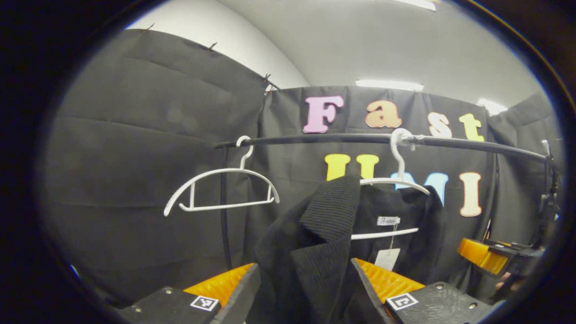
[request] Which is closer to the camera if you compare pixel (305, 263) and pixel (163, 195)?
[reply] pixel (305, 263)
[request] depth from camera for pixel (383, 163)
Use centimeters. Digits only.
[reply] 94.6
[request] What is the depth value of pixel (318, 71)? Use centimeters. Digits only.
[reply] 246.6
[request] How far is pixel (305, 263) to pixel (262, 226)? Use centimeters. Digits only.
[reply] 101.0
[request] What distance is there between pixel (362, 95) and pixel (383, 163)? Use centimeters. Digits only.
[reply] 60.8
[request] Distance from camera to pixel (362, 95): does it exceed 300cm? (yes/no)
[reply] no
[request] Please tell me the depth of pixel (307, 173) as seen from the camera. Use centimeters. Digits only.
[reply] 112.0
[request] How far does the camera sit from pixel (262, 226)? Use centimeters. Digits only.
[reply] 106.1
